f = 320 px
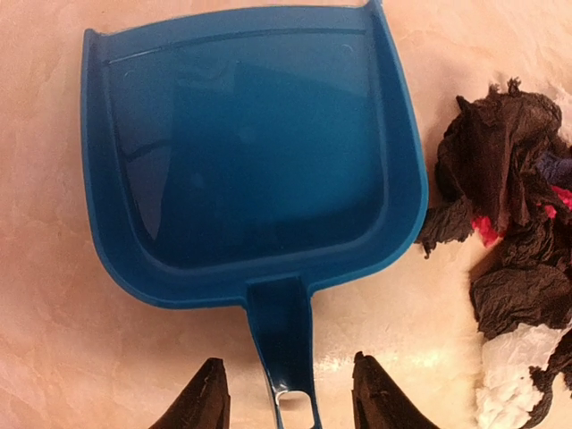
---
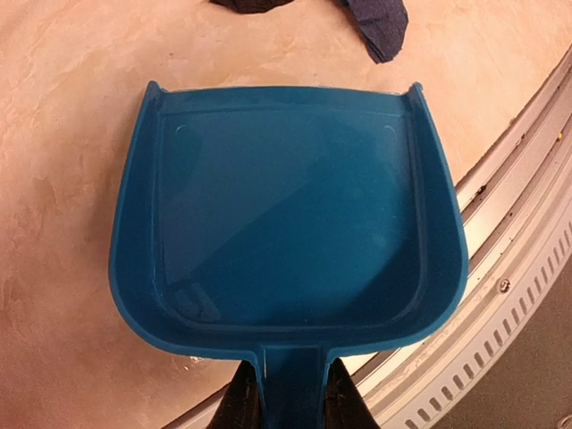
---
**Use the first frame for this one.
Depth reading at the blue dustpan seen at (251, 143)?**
11.4 cm

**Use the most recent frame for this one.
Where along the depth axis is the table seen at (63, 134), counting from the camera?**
13.4 cm

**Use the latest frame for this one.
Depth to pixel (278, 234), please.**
11.0 cm

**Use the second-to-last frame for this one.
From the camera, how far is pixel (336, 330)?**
12.4 cm

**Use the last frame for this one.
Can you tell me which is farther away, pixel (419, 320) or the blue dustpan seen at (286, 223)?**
the blue dustpan seen at (286, 223)

